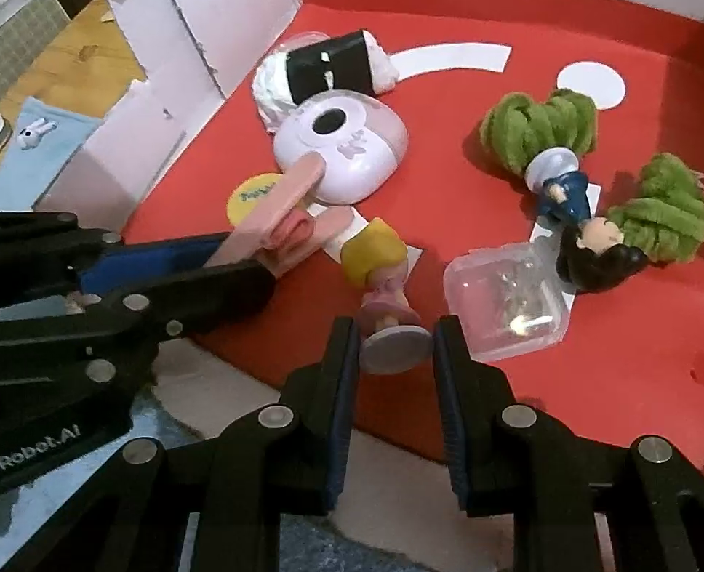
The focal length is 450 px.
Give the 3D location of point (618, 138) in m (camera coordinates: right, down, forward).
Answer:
(0.108, -0.057, 0.151)

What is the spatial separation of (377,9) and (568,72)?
11.6 centimetres

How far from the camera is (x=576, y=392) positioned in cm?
11.9

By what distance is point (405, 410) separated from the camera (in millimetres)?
132

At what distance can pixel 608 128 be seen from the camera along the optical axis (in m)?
0.154

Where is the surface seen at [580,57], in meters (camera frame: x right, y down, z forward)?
(0.107, -0.105, 0.172)

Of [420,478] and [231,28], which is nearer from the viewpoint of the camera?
[420,478]

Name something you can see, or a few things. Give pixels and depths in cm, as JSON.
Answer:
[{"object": "doll", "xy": [378, 272], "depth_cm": 13.4}]

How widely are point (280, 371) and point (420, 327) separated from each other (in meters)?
0.055

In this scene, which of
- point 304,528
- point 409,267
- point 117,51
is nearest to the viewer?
point 304,528

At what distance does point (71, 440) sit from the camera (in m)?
0.082

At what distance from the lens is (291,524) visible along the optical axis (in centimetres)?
13.3

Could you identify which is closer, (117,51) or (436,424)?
(436,424)

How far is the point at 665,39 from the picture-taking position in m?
0.148

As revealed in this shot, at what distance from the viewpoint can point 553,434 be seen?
0.241 ft

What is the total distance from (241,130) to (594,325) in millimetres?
179

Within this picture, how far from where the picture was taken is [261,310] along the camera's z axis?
0.524 ft
